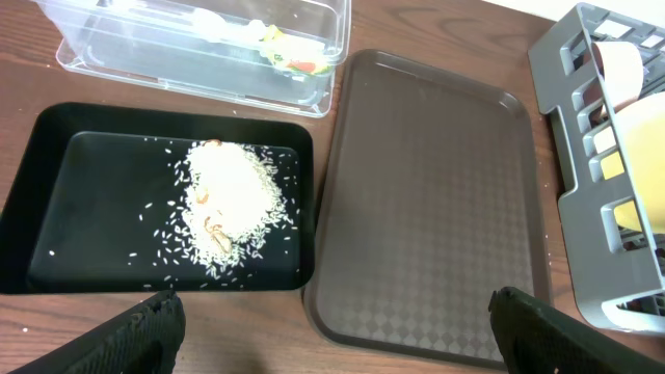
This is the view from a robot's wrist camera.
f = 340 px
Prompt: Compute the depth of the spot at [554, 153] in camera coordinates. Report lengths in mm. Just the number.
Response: 523

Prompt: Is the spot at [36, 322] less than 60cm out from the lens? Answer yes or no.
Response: yes

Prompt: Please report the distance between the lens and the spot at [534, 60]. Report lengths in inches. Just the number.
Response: 23.2

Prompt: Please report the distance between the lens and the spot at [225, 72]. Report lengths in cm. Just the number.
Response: 39.0

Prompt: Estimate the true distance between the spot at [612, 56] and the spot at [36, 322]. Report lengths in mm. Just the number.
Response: 728

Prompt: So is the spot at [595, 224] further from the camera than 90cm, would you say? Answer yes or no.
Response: no

